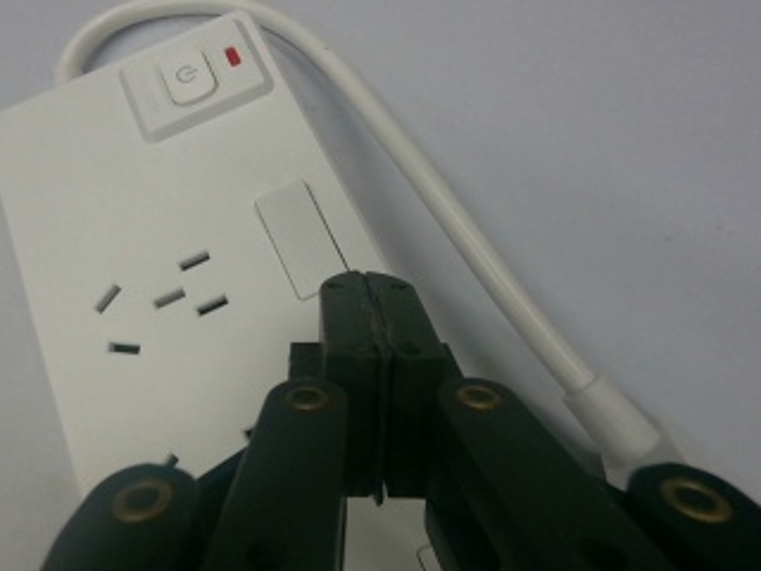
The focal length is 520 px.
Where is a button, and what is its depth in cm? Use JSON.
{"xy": [191, 82], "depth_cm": 14.2}
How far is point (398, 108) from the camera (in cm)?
16.4
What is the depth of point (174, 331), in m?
0.124
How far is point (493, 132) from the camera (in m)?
0.158
